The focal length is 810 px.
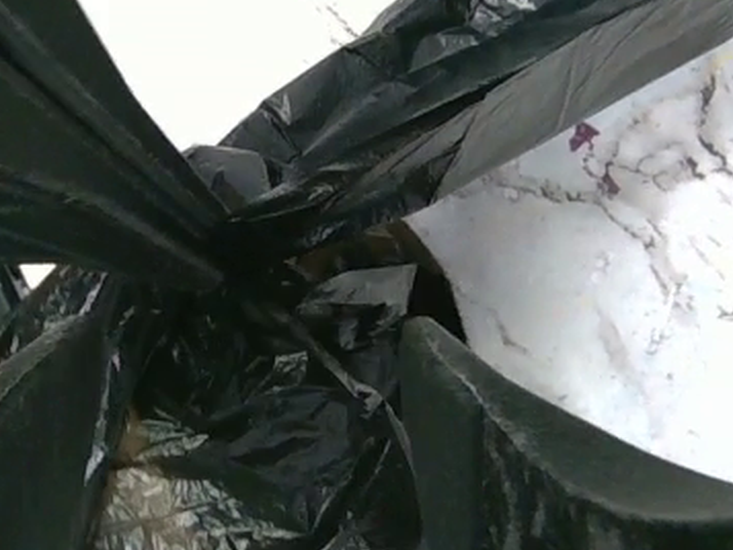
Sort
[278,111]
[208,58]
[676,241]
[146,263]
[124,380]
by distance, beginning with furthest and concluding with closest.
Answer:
[208,58], [676,241], [278,111], [124,380], [146,263]

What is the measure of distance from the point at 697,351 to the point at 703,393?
0.45 inches

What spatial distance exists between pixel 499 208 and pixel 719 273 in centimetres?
6.3

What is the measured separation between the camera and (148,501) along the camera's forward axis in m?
0.17

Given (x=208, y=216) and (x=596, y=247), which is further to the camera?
(x=596, y=247)

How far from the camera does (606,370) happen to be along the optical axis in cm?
24.5

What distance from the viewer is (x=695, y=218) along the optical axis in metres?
0.23

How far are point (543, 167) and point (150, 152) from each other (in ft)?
0.51

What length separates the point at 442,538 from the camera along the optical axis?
110 mm

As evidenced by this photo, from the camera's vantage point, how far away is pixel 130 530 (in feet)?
0.58

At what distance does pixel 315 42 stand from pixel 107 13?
0.305 ft

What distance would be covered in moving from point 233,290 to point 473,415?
67 millimetres

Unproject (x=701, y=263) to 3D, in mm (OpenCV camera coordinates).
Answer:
(93, -3, 235)

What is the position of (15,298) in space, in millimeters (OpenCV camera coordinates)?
(-147, 10, 324)

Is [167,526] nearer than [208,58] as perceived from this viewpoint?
Yes

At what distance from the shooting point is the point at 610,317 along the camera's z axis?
0.24 m

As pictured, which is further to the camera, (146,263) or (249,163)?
(249,163)

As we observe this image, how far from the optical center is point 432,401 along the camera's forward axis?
117mm

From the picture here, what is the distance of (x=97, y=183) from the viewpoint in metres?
0.11

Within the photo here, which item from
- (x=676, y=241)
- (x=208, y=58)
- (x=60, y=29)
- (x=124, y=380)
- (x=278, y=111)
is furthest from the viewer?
(x=208, y=58)

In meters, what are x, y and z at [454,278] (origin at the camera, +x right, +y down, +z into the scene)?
(0.027, 0.001, 0.260)

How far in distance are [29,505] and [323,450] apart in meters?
0.08

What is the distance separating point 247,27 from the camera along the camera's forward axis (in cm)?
28.4
